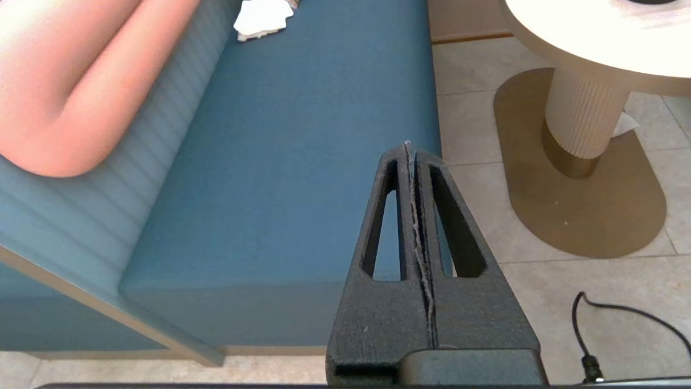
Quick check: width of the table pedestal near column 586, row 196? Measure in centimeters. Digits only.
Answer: 41
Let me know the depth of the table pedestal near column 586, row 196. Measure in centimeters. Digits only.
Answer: 109
